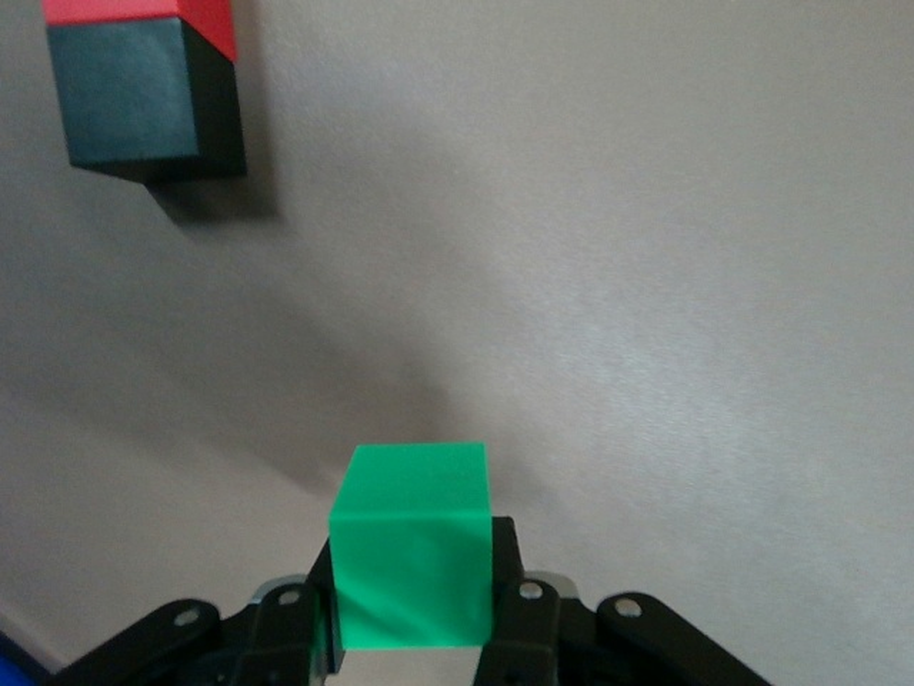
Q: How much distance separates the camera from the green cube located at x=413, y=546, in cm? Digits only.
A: 12.0
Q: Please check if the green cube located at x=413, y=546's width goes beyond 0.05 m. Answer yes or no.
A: no
